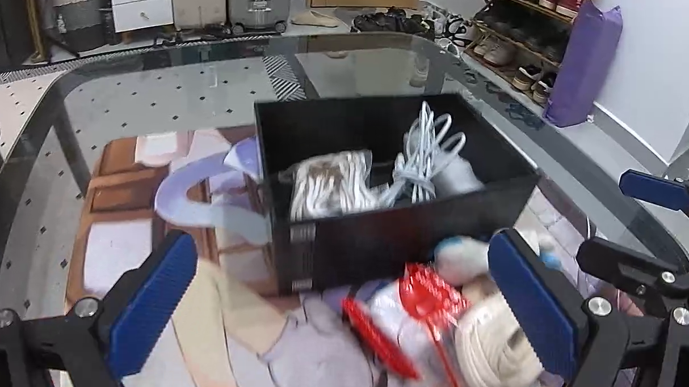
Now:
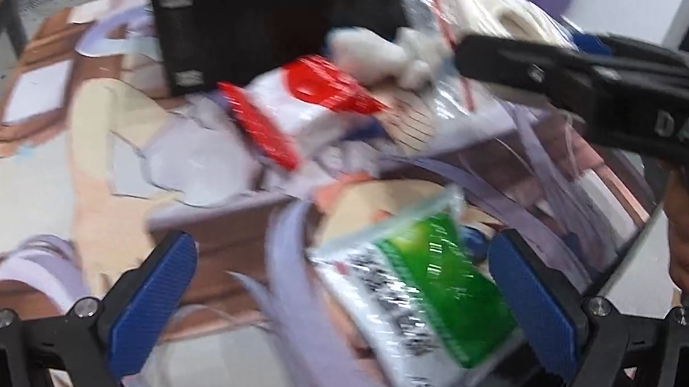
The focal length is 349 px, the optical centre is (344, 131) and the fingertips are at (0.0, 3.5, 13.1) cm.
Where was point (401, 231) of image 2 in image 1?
out of view
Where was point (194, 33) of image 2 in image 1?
[313, 254]
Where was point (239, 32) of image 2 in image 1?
[356, 251]
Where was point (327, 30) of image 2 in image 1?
[435, 244]
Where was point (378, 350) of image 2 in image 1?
out of view
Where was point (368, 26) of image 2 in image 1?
[470, 233]
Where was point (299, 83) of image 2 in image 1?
[414, 303]
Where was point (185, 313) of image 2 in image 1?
out of view
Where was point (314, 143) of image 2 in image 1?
[427, 354]
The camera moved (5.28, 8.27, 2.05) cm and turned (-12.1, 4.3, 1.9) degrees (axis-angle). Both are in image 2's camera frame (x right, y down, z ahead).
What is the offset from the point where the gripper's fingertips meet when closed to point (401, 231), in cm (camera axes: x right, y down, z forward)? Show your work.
Match in image 1: out of view, so can't triangulate
Estimated depth: about 14.3 cm
Right of the camera: about 2.4 cm
Down from the camera: about 4.3 cm
Offset = (right, down, depth) - fingertips = (2.4, 4.3, 14.3) - (0.0, 3.5, 13.1) = (2.4, 0.8, 1.2) cm
Between the fingers? maybe
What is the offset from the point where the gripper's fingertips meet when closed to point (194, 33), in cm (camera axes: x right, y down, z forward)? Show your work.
Match in image 1: (313, 254)
Lens distortion: too large to triangulate
Estimated depth: about 17.2 cm
Right of the camera: about -8.1 cm
Down from the camera: about -5.3 cm
Offset = (right, down, depth) - fingertips = (-8.1, -5.3, 17.2) - (0.0, 3.5, 13.1) = (-8.1, -8.8, 4.1) cm
Between the fingers? no
